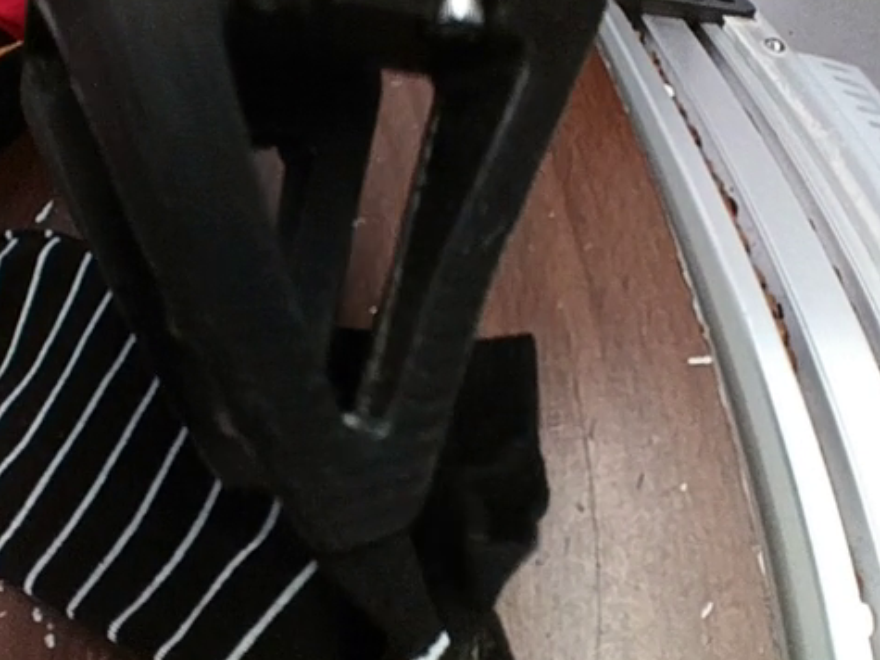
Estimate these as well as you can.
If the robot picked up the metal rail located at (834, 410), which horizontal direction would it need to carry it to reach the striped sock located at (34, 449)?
left

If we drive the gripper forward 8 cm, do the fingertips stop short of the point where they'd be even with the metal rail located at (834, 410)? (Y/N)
N

